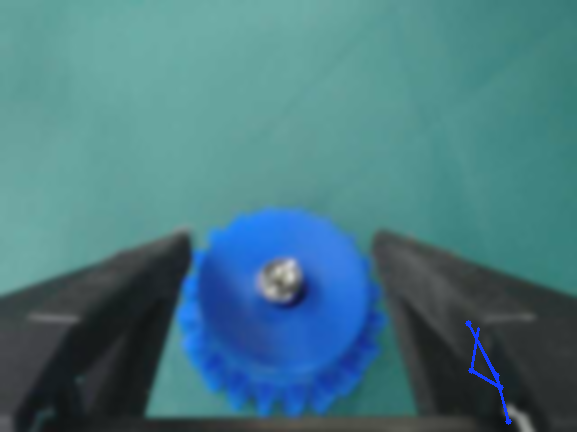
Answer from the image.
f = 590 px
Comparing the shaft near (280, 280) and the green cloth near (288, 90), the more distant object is the green cloth.
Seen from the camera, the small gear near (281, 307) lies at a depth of 164 millimetres.
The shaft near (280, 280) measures 13 millimetres across.
